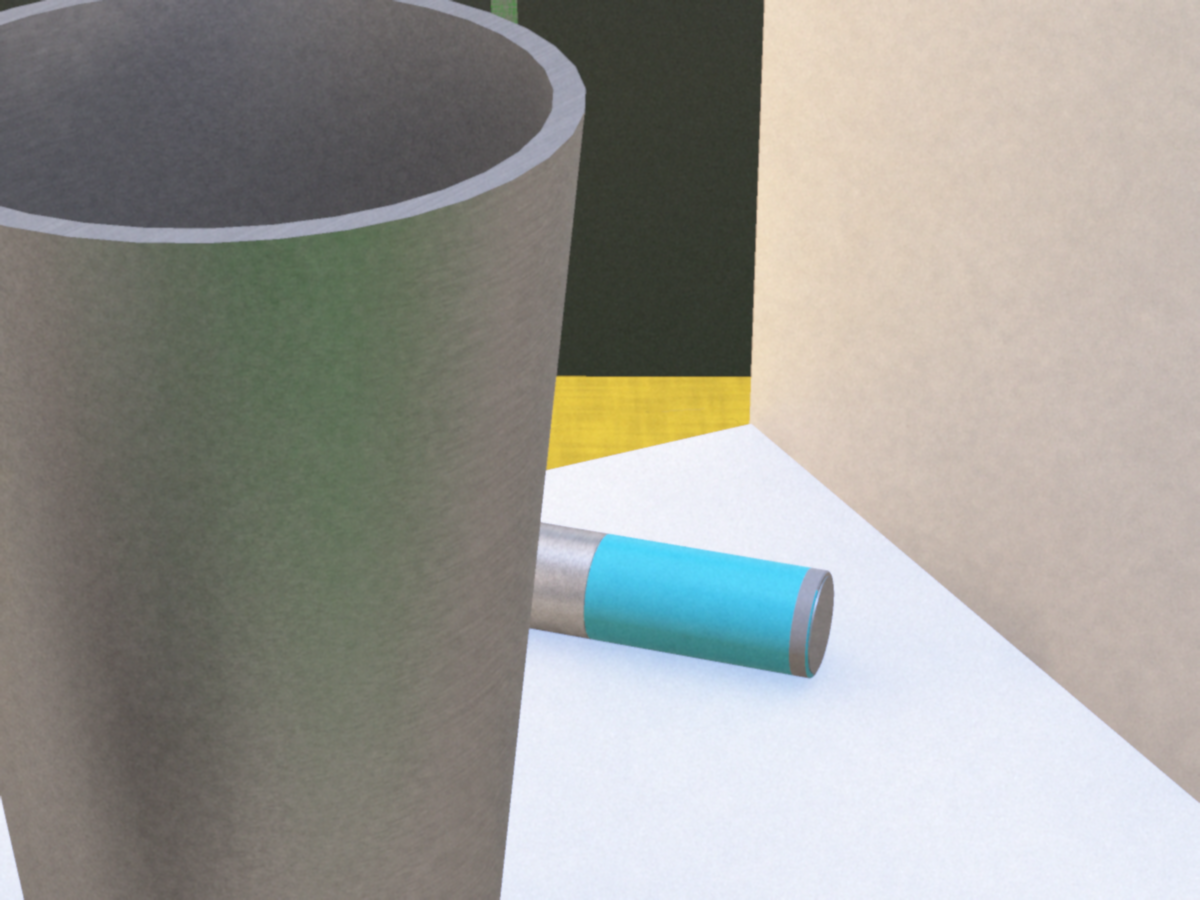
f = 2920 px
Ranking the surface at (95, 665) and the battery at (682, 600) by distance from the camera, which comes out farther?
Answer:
battery at (682, 600)
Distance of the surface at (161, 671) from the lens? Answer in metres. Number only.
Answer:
0.266
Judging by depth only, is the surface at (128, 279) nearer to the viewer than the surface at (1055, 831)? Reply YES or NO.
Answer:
YES
